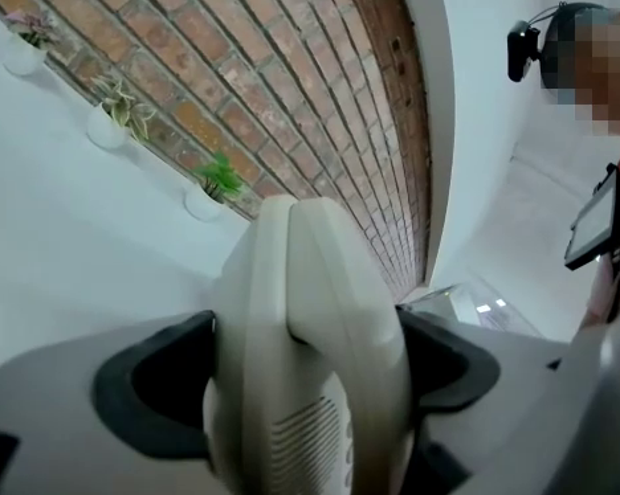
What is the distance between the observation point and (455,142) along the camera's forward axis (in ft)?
1.782

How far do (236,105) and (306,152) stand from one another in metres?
0.202

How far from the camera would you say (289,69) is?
298 millimetres

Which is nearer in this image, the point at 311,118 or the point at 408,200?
the point at 311,118

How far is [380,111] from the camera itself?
0.478 meters

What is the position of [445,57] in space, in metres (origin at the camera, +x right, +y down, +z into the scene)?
(0.354, -0.464, 0.312)

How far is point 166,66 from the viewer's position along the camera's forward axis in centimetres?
19.6

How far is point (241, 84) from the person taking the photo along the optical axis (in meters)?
0.278

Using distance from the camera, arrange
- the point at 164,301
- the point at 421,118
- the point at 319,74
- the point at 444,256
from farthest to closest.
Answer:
the point at 444,256
the point at 421,118
the point at 319,74
the point at 164,301

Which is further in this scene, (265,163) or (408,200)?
(408,200)

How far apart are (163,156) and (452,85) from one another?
28.48 inches

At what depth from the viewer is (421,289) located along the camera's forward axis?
2745 millimetres

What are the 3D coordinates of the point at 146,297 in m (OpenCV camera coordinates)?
(-0.135, 0.046, 0.139)

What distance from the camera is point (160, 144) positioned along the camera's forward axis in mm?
276

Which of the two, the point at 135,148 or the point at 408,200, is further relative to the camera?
the point at 408,200

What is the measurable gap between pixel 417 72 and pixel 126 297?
808mm

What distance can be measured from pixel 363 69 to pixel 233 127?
34.8cm

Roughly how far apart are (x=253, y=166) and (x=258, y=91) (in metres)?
0.156

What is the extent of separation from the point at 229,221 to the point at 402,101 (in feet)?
1.988

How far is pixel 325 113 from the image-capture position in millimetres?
402

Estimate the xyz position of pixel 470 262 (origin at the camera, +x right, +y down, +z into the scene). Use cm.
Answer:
(249.8, 30.8, 268.0)

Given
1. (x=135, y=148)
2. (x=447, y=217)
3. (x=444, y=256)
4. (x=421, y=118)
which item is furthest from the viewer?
(x=444, y=256)

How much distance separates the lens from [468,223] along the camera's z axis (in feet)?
5.227
